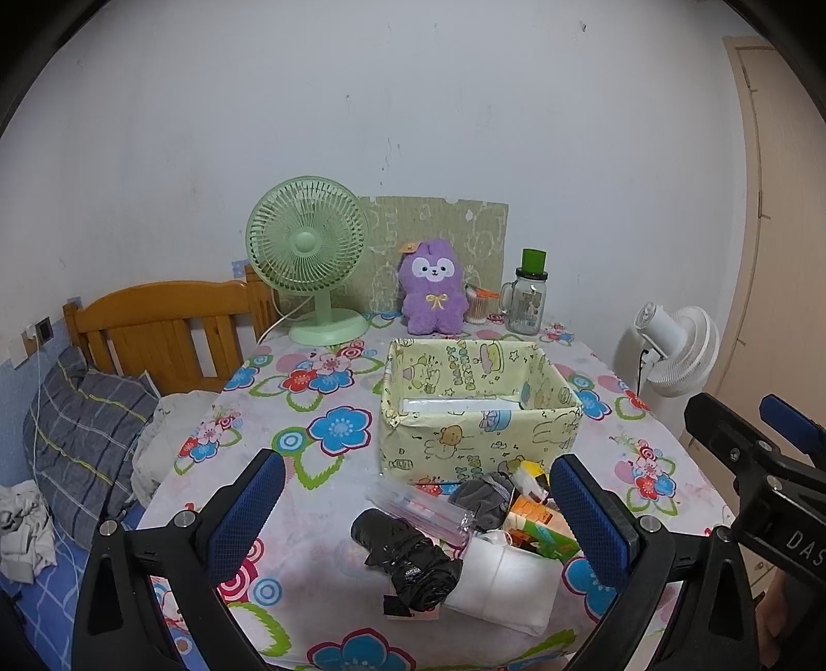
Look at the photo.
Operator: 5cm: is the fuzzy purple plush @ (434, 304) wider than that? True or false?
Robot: true
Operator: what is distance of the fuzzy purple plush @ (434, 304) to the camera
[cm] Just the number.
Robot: 63.5
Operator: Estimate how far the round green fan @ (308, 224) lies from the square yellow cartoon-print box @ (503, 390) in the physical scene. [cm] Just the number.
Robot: 39.7
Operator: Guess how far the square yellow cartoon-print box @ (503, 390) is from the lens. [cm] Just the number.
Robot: 42.4
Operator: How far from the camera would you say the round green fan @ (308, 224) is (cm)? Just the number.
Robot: 46.3
